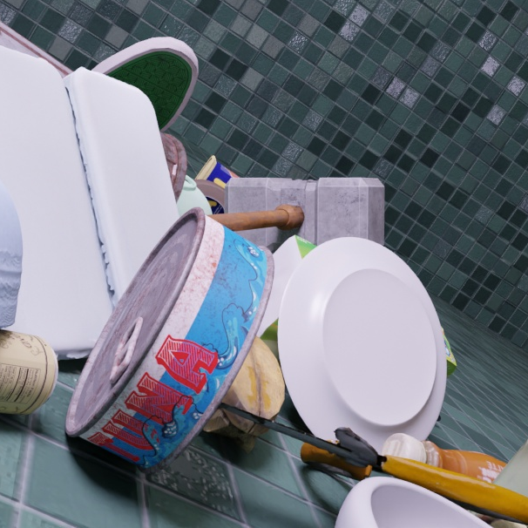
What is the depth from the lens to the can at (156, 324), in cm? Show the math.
Edges: (235, 232), (113, 453)
Physical size across the view ≈ 13.0 cm
Size in pixels = √((235 − 113)² + (453 − 232)²) = 252 px
Focal length ≈ 800 px
Depth = focal length × physical size / size in pixels = 800 × 13.0 / 252 = 41.3 cm
